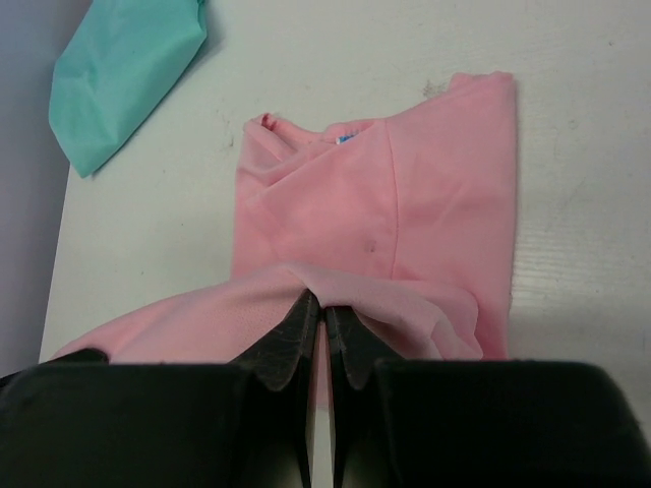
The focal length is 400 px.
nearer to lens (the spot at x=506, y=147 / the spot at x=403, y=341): The spot at x=403, y=341
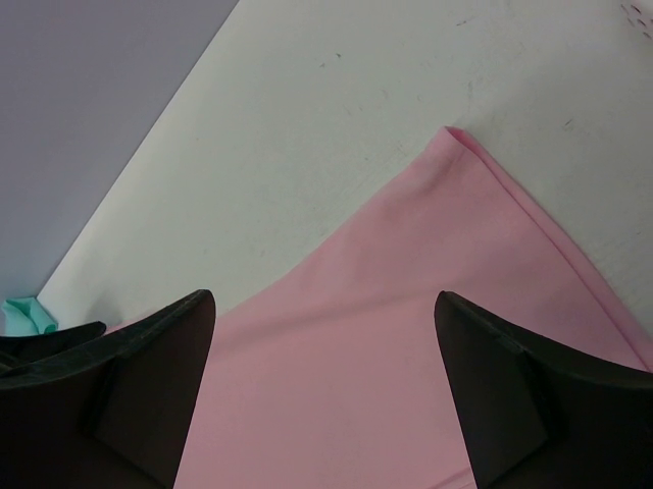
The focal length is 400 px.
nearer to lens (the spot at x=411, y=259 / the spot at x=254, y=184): The spot at x=411, y=259
